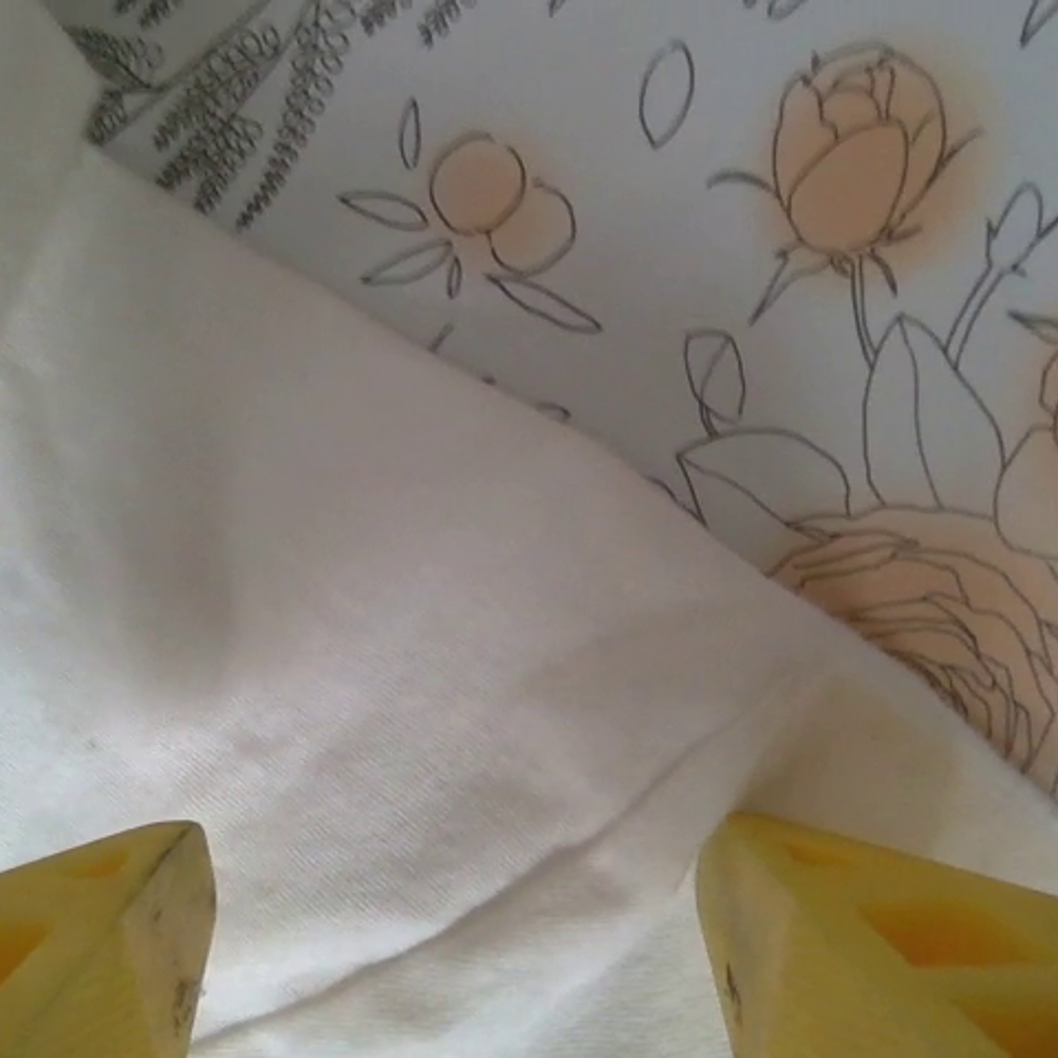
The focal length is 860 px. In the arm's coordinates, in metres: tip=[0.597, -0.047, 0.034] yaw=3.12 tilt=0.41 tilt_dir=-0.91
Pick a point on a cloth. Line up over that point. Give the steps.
Cloth: at (153, 541)
Spot straight below the gripper: (482, 805)
Error right in the image ≈ -0.043 m
Error up in the image ≈ 0.032 m
Image right, in the arm's axes = (cos(yaw), sin(yaw)) = (cos(3.12), sin(3.12)) = (-1.000, 0.022)
Image up, in the arm's axes = (-sin(yaw), cos(yaw)) = (-0.022, -1.000)
Move = error right × image right + error up × image up = -0.043 × (-1.000, 0.022) + 0.032 × (-0.022, -1.000) = (0.042, -0.033) m
New position = tip + move = (0.597, -0.047) + (0.042, -0.033) = (0.639, -0.080) m
Length of the move = √(0.042² + (-0.033)²) = 0.053 m
Already lined up (within 0.02 m)? 0.053 ≥ 0.02, so no
